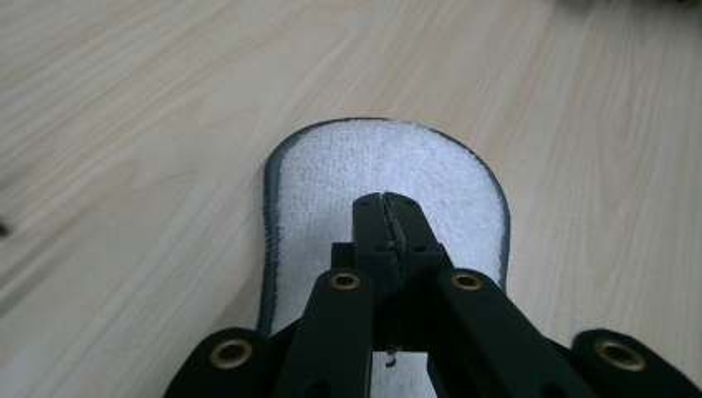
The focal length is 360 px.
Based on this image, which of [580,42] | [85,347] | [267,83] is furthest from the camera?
[580,42]

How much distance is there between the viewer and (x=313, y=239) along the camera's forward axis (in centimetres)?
12.1

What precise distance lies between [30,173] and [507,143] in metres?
0.20

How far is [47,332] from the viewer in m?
0.11

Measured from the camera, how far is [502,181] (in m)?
0.17

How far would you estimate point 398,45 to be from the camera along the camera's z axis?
0.649 feet

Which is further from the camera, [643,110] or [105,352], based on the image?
[643,110]

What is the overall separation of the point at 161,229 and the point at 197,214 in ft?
0.04

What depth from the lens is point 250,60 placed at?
0.17 metres

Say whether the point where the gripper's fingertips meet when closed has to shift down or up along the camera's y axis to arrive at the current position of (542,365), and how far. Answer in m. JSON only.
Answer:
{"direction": "down", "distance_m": 0.017}

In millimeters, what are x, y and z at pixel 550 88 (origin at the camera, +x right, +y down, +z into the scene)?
(118, -64, 208)

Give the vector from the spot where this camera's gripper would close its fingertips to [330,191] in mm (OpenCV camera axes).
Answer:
(-18, -9, 24)

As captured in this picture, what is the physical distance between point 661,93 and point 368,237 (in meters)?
0.25

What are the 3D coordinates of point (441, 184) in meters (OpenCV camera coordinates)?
(0.040, -0.006, 0.154)

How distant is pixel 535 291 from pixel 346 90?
124 mm

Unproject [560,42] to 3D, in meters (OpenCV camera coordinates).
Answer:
(0.137, -0.101, 0.231)

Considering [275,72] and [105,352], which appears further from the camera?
[275,72]

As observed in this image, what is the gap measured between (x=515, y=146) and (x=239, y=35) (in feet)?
0.49

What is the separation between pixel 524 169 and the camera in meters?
0.18

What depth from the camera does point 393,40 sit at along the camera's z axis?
0.20m

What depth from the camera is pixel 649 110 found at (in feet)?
0.71

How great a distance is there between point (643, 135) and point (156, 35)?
268 mm

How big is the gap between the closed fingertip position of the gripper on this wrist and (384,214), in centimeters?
1.5

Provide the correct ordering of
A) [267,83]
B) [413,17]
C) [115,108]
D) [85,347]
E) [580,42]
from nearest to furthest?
[85,347] < [115,108] < [267,83] < [413,17] < [580,42]

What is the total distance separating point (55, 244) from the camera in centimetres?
12.0

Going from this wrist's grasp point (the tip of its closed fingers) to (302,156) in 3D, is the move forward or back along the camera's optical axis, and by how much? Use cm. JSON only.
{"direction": "forward", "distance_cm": 3.3}

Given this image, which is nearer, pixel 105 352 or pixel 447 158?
pixel 105 352
